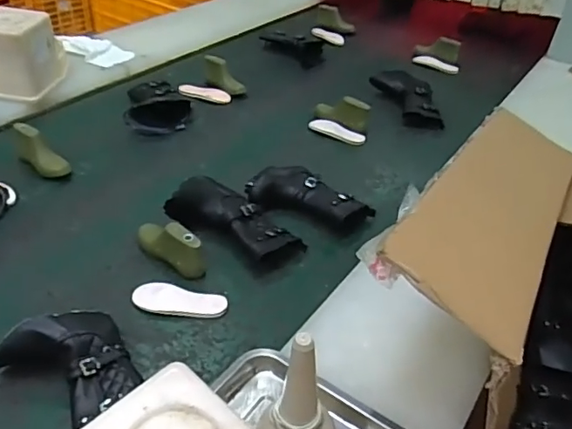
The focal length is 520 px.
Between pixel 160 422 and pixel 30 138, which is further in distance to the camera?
pixel 30 138

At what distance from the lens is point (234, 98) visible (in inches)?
55.18

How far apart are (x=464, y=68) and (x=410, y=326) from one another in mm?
1250

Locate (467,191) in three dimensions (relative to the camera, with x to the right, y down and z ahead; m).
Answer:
(0.248, -0.031, 0.714)

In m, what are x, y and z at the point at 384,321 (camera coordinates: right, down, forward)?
(0.140, 0.152, 0.737)

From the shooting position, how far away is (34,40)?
1.185 meters

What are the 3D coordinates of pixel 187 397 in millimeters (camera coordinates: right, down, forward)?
(-83, 154, 434)

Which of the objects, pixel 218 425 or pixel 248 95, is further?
pixel 248 95

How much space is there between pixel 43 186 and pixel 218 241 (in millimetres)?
400

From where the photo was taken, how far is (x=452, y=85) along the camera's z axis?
157.2cm

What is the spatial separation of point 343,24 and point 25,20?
109.5 cm

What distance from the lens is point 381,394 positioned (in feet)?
2.157

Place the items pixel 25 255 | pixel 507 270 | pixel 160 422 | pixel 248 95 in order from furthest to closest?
pixel 248 95, pixel 25 255, pixel 507 270, pixel 160 422

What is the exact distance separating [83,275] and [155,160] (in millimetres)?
357

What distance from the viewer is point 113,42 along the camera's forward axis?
1.553 meters

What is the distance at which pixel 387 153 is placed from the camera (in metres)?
1.223

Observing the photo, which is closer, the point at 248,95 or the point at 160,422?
the point at 160,422

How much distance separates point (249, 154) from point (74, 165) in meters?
0.374

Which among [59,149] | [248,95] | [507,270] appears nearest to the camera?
[507,270]

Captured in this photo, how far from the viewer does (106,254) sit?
88.2cm

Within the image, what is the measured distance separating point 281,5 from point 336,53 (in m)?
0.459

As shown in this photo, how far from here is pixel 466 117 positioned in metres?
1.332

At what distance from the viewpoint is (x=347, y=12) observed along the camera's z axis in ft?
6.824
